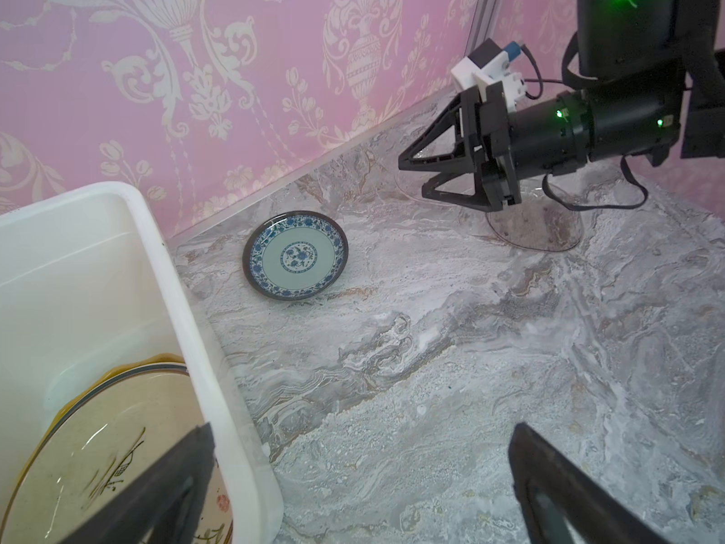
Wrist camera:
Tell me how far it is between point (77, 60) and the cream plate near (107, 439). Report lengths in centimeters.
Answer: 34.9 centimetres
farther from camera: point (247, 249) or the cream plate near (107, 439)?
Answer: point (247, 249)
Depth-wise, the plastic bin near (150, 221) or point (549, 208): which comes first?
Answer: the plastic bin near (150, 221)
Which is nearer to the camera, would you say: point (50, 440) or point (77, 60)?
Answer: point (50, 440)
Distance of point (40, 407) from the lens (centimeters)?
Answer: 33.9 centimetres
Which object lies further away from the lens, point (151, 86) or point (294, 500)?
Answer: point (151, 86)
